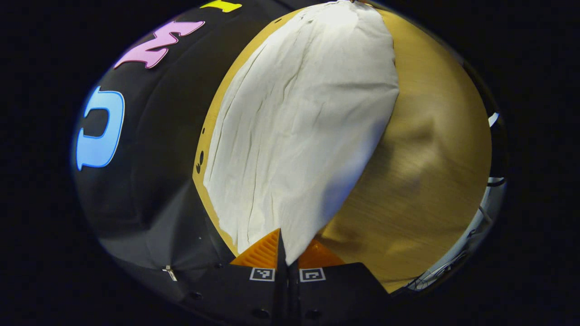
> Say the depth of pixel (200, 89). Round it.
About 44 centimetres from the camera.
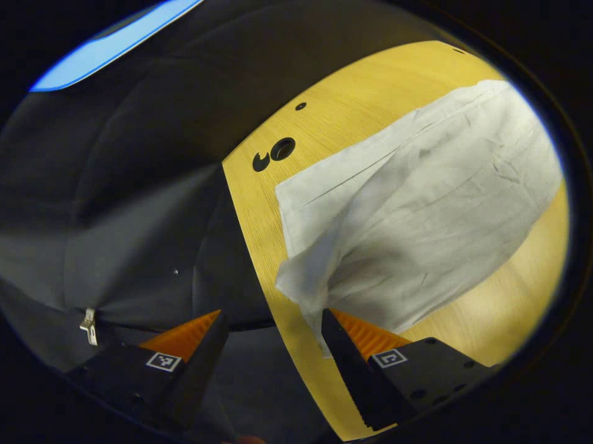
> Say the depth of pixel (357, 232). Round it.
About 21 centimetres from the camera.
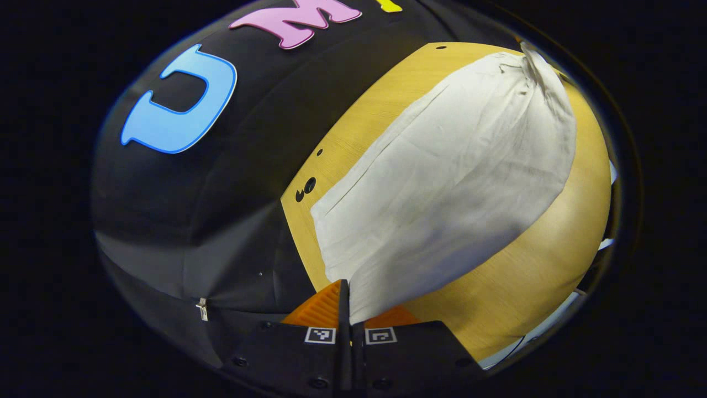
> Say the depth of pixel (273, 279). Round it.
About 57 centimetres from the camera.
